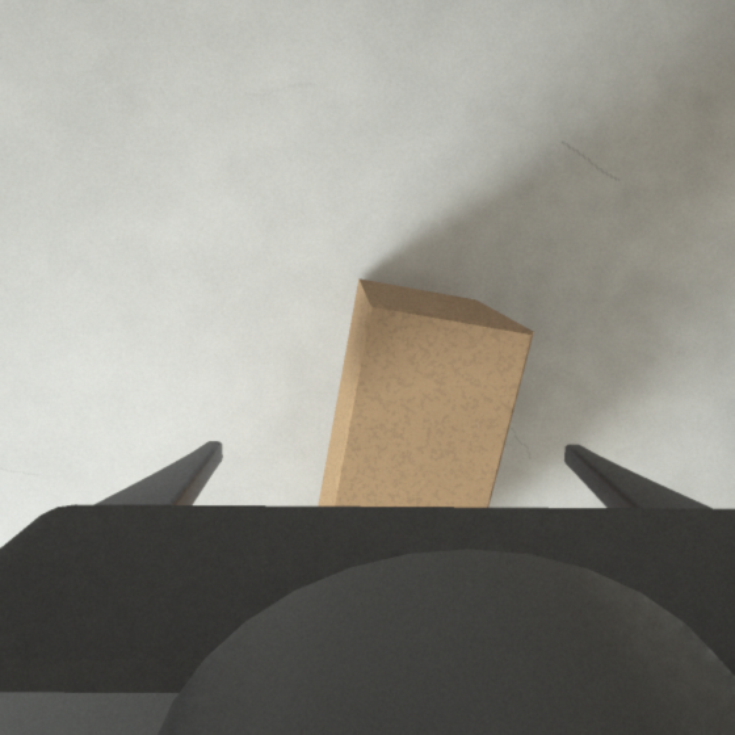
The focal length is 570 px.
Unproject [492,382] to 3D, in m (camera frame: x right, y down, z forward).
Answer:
(0.032, 0.004, 0.143)

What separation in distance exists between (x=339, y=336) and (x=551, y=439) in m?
0.09

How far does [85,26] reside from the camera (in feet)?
0.56

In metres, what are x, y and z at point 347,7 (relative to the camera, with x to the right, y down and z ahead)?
(-0.006, -0.111, 0.175)

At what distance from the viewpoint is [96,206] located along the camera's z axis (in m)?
0.18

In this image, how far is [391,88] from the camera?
181 mm

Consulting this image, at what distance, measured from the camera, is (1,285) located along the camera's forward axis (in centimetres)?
18.9

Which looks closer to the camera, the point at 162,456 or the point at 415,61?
the point at 415,61

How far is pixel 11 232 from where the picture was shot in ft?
0.61

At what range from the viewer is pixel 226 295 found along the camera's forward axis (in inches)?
7.65

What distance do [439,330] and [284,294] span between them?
0.07 m

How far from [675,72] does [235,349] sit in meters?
0.17

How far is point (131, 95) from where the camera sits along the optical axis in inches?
6.98

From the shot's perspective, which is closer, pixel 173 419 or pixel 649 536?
pixel 649 536

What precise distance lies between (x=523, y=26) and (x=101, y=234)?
0.15 meters

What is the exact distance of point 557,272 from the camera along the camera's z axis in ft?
0.65
